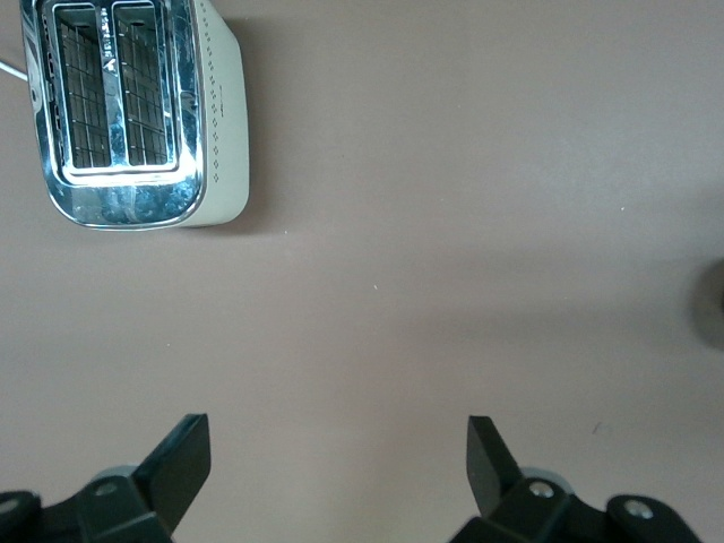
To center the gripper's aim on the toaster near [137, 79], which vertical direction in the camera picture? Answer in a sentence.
In the gripper's camera frame, the direction toward the toaster near [137, 79] is up.
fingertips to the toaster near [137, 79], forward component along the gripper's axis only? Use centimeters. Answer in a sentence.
In the pointing direction, the distance still to close between the jaws and the toaster near [137, 79] is 27.5 cm.
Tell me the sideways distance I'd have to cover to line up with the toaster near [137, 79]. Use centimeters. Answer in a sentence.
The off-center distance of the toaster near [137, 79] from the gripper centerline is 21.0 cm left.
